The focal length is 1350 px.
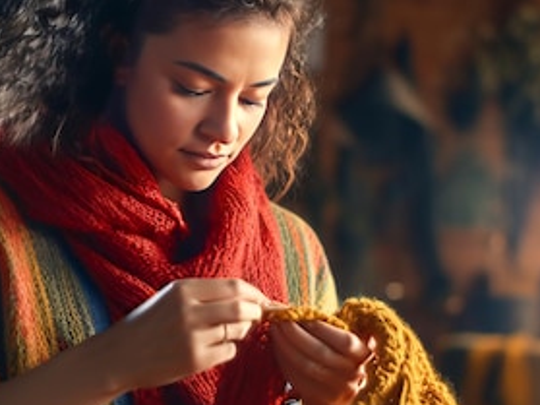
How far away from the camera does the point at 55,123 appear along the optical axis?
4.78 ft

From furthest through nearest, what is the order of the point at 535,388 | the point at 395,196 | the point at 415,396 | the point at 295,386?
the point at 395,196 > the point at 535,388 > the point at 295,386 > the point at 415,396

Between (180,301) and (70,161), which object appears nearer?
(180,301)

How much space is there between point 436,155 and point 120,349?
4561 millimetres

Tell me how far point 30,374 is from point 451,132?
463cm

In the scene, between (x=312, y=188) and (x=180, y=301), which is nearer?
(x=180, y=301)

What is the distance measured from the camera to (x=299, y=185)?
69.7 inches

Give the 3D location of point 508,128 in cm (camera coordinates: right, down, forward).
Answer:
(100, -31, 574)

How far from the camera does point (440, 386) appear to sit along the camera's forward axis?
1.07 metres

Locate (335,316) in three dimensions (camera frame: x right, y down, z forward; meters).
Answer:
(0.06, 0.10, 1.24)

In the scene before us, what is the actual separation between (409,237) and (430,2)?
98 centimetres

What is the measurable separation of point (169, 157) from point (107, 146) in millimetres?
82

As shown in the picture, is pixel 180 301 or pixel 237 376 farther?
pixel 237 376

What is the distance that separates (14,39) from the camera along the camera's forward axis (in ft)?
5.20

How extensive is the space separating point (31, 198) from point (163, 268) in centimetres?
16

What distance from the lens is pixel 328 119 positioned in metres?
5.32

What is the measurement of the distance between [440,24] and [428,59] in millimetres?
161

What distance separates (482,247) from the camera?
571 cm

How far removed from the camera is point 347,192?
210 inches

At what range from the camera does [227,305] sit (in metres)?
1.14

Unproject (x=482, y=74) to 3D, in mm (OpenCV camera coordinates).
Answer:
(870, -522, 5597)

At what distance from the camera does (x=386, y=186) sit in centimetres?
548

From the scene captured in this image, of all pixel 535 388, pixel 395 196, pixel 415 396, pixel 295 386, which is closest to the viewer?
pixel 415 396
